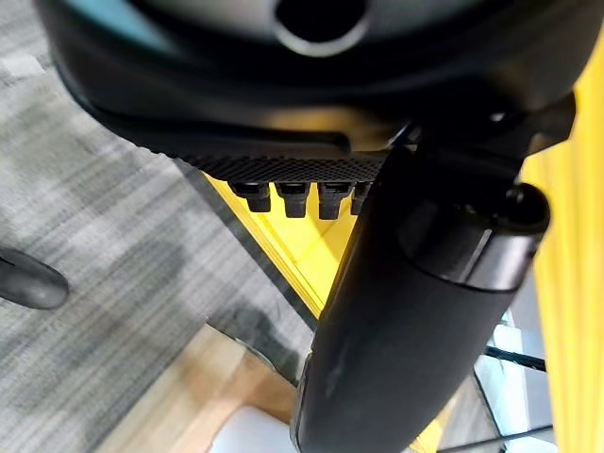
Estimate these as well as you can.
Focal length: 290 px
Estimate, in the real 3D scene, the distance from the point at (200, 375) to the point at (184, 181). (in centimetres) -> roughly 34.8 centimetres
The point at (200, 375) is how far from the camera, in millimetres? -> roughly 469 millimetres
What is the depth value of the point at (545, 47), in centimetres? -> roughly 4.4 centimetres
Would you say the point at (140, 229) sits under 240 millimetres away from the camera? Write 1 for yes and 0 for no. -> 0
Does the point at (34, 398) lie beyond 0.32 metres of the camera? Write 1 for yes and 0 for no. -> 1
